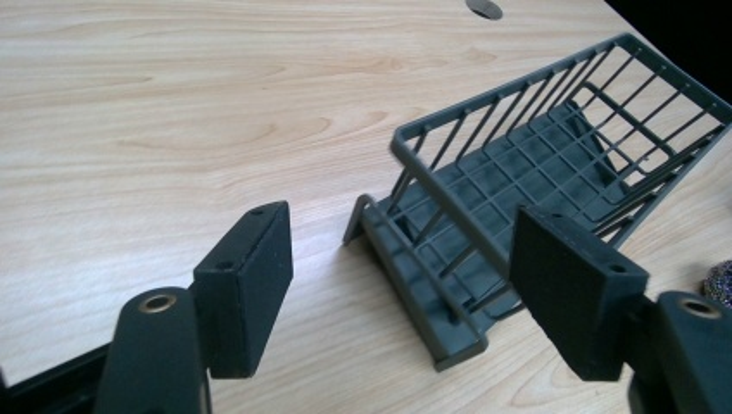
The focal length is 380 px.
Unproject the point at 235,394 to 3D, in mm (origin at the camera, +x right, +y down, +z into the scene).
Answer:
(-63, 90, 180)

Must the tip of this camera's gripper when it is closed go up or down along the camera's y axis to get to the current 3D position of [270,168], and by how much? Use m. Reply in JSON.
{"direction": "up", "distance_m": 0.034}

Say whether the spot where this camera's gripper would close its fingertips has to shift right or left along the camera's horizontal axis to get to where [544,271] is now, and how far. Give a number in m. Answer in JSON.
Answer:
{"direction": "right", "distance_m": 0.031}

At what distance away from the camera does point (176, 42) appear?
0.295 m

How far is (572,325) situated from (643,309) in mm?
13

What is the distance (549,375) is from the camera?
224 mm

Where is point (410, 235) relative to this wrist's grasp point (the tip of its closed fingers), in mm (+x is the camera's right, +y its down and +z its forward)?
(16, 9, 108)

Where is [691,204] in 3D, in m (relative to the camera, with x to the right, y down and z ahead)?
(0.305, -0.003, 0.349)

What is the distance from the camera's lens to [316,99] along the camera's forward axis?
0.300 meters

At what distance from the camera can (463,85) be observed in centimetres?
35.9

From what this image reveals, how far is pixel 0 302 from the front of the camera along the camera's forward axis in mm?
175

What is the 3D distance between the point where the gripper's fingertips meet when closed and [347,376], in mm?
118

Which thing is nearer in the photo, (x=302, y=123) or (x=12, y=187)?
(x=12, y=187)

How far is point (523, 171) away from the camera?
11.01 inches

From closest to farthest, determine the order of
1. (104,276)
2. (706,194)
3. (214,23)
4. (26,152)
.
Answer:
(104,276) → (26,152) → (214,23) → (706,194)

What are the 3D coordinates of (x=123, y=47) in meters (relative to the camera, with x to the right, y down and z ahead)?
(-0.182, -0.120, 0.279)

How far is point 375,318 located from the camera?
217 millimetres

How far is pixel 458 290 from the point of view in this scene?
8.08 inches

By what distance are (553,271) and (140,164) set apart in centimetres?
23.7

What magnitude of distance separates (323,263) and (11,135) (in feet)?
0.654

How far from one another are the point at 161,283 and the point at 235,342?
15.1 cm

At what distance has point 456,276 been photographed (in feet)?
0.687

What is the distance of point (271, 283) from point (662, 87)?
0.567m

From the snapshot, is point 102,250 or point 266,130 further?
point 266,130

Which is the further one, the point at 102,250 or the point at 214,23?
the point at 214,23

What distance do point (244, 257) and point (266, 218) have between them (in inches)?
0.67

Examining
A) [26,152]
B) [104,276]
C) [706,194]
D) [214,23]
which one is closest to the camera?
[104,276]
